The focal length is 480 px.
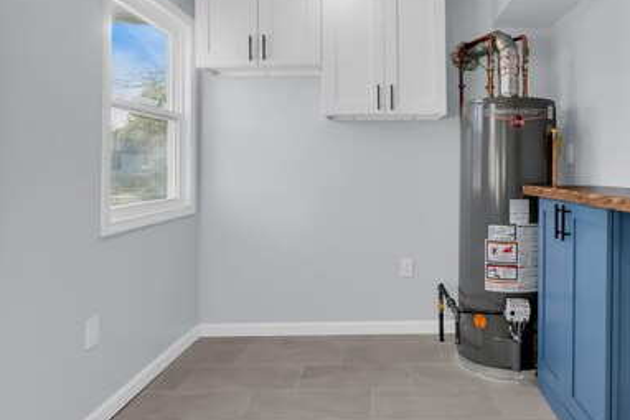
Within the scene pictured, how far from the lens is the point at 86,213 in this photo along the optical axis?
231 centimetres

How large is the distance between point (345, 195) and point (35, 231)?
1831 millimetres

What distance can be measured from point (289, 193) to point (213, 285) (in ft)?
2.71

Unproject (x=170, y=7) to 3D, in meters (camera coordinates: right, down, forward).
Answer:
(-0.85, -1.23, 2.94)

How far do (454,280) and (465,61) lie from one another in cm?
149

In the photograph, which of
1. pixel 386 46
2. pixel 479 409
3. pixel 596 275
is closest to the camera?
pixel 596 275

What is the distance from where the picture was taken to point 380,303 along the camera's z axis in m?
3.39

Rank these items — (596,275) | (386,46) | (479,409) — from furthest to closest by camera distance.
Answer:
(386,46) → (479,409) → (596,275)

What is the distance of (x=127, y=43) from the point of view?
9.24 feet

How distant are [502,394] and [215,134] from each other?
7.87 ft

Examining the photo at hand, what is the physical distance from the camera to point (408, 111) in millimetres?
2954

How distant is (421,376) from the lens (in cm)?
269

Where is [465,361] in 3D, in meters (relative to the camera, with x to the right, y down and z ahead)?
(0.88, 0.86, 2.76)

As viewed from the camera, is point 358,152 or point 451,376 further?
point 358,152

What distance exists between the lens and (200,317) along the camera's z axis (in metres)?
3.60

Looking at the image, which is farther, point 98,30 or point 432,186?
point 432,186

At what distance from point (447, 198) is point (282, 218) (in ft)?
3.76

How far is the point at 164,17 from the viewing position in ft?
9.82

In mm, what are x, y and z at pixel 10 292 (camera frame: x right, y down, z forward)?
(-1027, 268, 1902)

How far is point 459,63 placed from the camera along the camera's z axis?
115 inches

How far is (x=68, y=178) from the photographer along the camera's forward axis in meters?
2.18

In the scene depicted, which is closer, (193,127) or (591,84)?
(591,84)

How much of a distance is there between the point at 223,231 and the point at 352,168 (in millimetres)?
988
